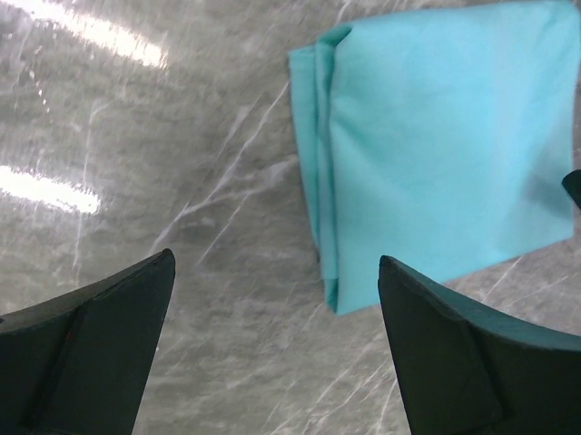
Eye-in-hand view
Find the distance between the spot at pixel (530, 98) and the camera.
259 millimeters

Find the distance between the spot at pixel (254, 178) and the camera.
235 millimeters

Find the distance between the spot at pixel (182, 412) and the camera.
270 millimeters

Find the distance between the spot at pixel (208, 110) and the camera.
212 millimeters

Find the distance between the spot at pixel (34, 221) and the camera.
198 millimeters

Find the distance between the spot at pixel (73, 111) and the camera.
189 millimeters

